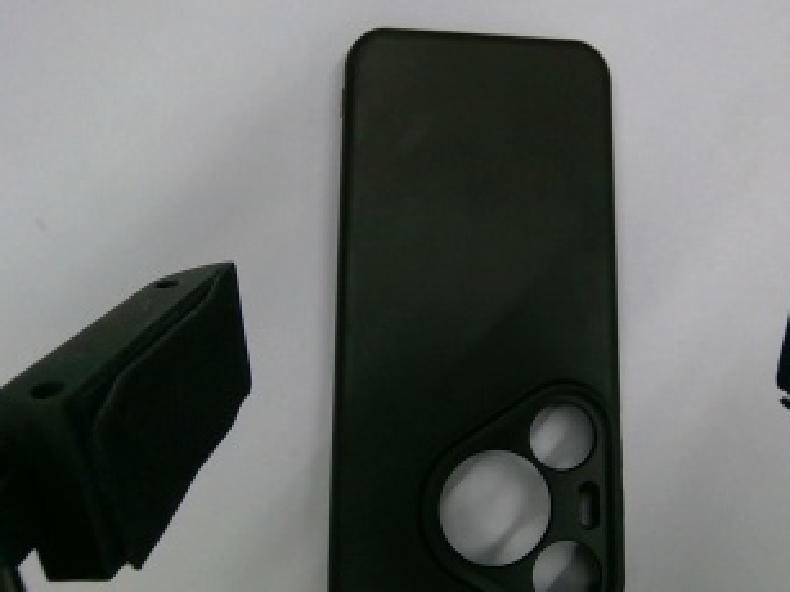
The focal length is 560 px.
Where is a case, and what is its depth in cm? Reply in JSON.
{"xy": [474, 294], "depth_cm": 15.4}
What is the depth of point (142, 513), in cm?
6.1
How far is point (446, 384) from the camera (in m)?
0.149
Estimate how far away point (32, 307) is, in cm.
14.8
